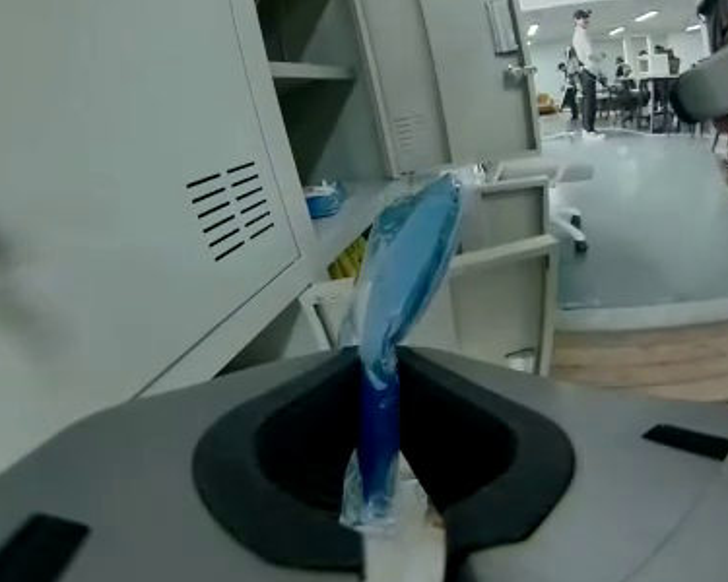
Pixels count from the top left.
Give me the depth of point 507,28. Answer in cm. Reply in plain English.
From the lens, point 507,28 is about 30.2 cm away.
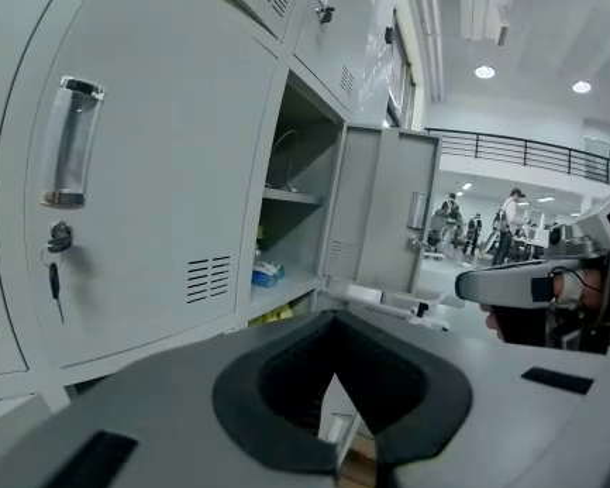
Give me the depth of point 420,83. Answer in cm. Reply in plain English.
From the lens, point 420,83 is about 455.6 cm away.
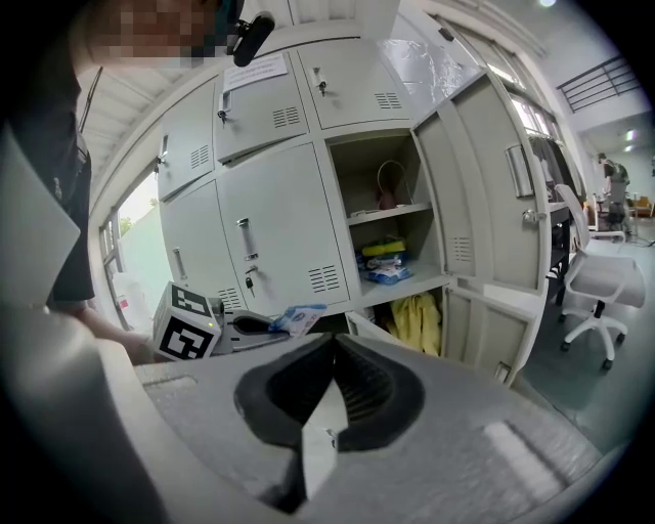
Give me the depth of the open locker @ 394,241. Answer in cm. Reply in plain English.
From the lens, the open locker @ 394,241 is about 61.2 cm away.
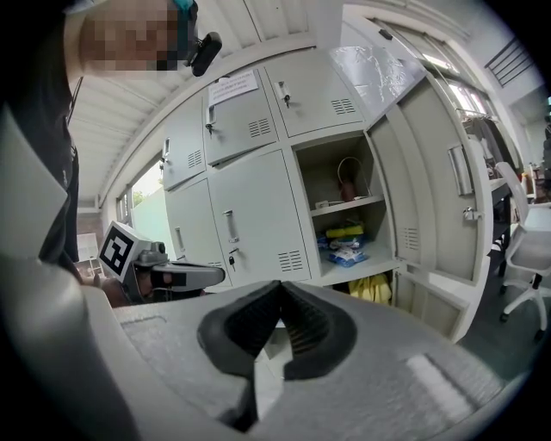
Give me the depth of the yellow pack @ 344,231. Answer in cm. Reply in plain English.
From the lens, the yellow pack @ 344,231 is about 59.1 cm away.
